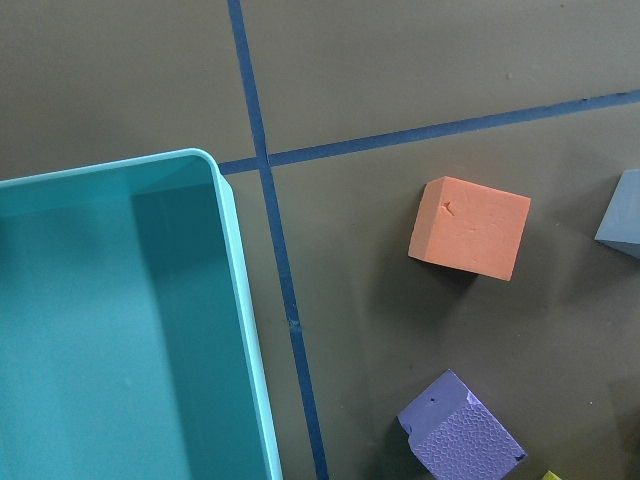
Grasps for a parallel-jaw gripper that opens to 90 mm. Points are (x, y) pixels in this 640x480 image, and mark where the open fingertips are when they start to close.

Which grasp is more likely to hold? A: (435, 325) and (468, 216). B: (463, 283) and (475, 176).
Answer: B

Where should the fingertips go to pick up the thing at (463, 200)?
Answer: [[445, 282], [482, 174]]

